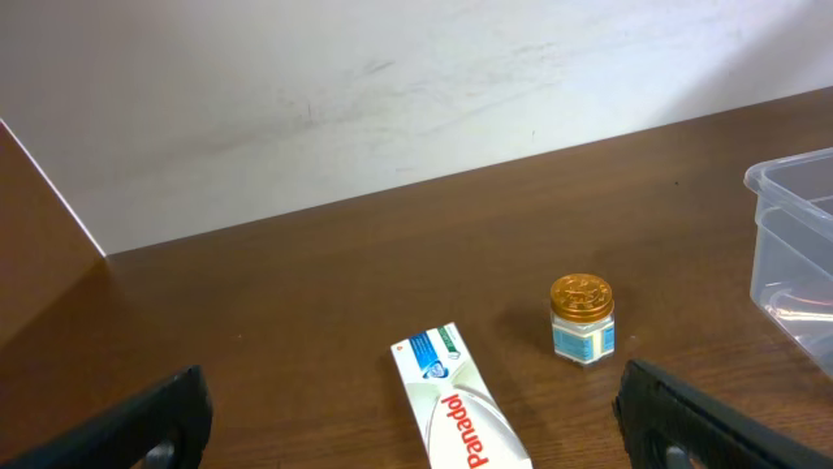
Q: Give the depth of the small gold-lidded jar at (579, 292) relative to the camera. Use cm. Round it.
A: 28 cm
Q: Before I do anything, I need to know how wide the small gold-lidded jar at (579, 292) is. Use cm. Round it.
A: 4 cm
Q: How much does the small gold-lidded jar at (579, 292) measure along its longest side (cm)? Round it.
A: 6 cm
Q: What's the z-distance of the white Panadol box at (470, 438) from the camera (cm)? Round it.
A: 23 cm
